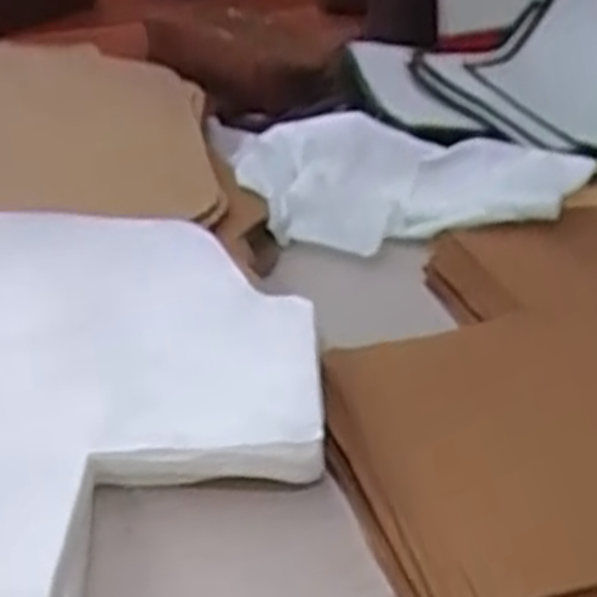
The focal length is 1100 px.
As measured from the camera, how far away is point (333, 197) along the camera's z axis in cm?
73.8

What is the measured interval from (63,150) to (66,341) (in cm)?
41.8

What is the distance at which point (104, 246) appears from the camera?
62.5 cm

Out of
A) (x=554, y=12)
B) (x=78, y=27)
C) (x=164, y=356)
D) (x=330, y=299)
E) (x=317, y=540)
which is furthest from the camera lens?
(x=78, y=27)

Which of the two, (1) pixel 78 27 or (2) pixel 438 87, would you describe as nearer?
(2) pixel 438 87

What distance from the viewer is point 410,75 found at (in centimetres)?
80.6

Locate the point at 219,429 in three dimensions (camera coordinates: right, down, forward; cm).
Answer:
(-3.7, 6.3, 52.6)

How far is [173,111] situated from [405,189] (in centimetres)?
31.7

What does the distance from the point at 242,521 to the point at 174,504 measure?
0.116ft

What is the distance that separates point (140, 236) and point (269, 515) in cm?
19.0

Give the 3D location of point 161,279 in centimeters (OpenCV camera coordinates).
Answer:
(-7.5, -1.0, 61.5)

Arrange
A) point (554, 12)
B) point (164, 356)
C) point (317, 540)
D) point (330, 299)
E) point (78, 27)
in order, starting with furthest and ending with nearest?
point (78, 27)
point (554, 12)
point (330, 299)
point (164, 356)
point (317, 540)

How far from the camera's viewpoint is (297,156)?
0.771m

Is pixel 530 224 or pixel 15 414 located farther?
pixel 530 224

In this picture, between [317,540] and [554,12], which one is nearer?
[317,540]

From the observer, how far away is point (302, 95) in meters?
0.869

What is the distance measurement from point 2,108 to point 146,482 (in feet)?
1.516

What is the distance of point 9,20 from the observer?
1198mm

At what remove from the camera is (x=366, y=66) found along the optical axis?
819 mm

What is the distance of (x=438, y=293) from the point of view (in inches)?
27.59

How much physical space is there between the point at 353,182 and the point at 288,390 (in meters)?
0.246

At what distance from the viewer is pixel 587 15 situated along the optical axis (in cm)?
95.6

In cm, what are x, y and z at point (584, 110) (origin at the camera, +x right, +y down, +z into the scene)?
(26.6, -17.5, 101.3)
